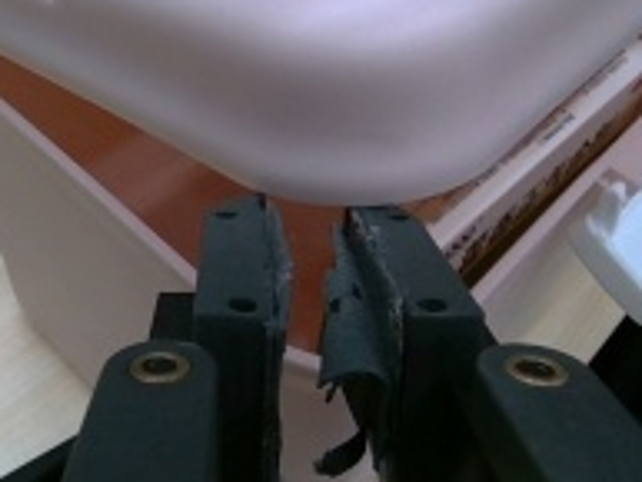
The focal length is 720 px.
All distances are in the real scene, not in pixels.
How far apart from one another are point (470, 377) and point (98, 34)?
79mm

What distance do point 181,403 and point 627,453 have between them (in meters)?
0.038

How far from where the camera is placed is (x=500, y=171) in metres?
0.214

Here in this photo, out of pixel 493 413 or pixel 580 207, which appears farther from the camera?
pixel 580 207

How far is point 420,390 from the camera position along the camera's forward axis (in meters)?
0.079

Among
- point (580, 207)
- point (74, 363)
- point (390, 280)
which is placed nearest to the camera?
point (390, 280)

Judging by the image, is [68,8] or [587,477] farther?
[68,8]

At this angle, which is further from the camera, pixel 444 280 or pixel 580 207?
pixel 580 207

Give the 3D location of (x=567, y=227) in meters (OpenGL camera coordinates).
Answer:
(0.057, 0.003, -0.177)

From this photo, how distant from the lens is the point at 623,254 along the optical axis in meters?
0.180

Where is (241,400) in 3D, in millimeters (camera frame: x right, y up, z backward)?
(-9, -17, -78)

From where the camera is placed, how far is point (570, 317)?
0.307 meters

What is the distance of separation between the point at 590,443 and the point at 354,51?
5.2 centimetres

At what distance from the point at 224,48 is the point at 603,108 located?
0.184 metres

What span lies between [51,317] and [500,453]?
0.199 meters

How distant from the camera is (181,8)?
97mm

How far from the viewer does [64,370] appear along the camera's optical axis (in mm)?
255

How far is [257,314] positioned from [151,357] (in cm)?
1.3

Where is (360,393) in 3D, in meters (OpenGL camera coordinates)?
(0.004, -0.017, -0.084)

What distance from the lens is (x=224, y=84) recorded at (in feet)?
0.319

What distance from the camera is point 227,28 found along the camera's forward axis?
9.4 centimetres

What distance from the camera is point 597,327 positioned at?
1.001ft

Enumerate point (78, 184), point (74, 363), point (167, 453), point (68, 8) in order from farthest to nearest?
point (74, 363)
point (78, 184)
point (68, 8)
point (167, 453)
